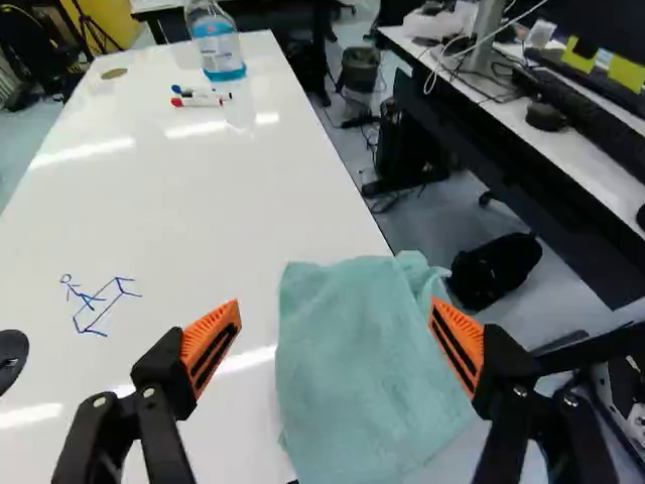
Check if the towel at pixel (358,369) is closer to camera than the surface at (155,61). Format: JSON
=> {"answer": true}
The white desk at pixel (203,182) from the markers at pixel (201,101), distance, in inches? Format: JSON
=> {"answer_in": 11.1}
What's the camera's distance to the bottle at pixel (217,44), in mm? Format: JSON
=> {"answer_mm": 569}
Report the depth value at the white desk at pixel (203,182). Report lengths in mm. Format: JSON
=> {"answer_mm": 420}
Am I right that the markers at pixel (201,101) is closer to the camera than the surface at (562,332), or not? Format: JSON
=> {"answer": true}
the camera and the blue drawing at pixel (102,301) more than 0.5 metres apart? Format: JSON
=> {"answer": false}
